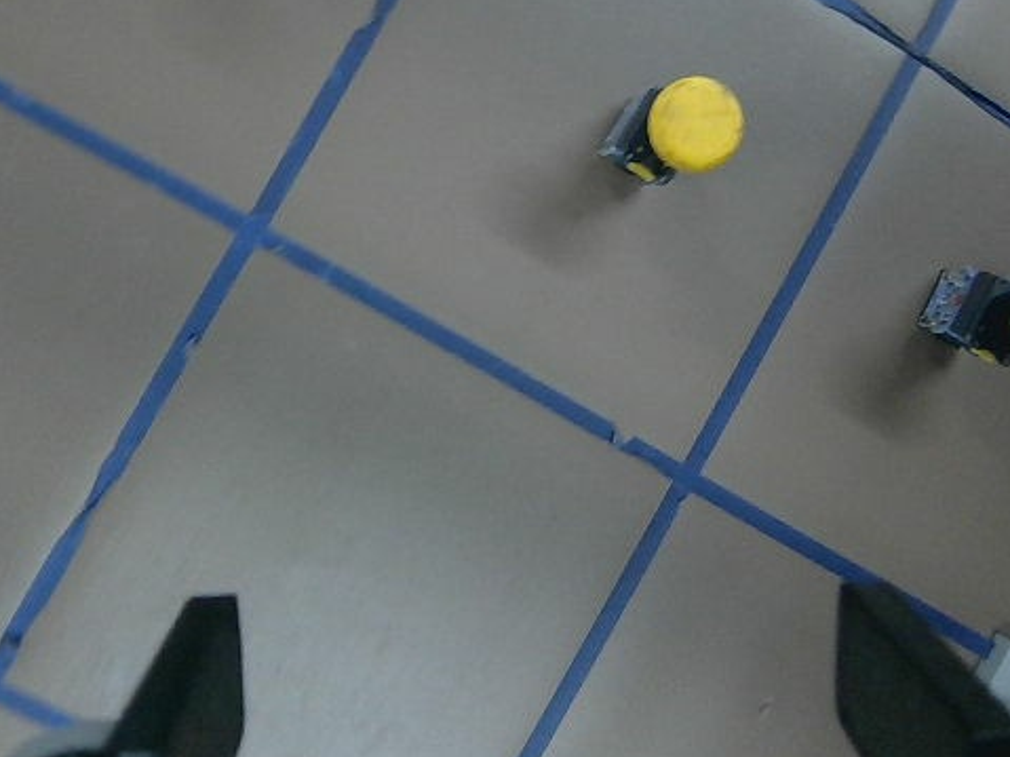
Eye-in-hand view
For the cap @ column 696, row 121, the width is 38mm.
